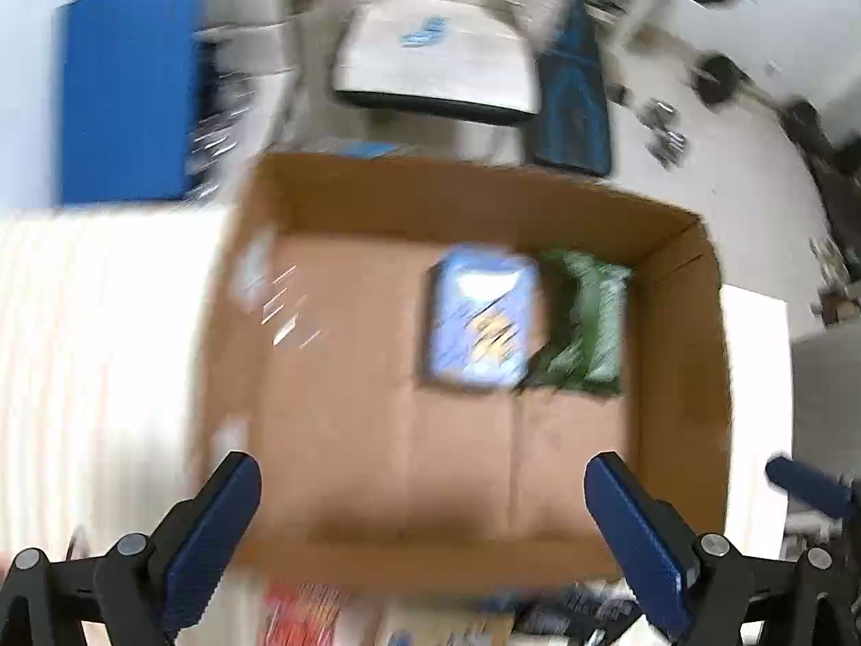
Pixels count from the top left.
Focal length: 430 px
### If the robot grabbed at the view's centre and missed the blue board located at [125, 90], on which side of the blue board located at [125, 90] did that attempt land, right or left?
right

### Where would you grab the green striped pack, its left or right side, to pull it in toward the middle of the image?
left

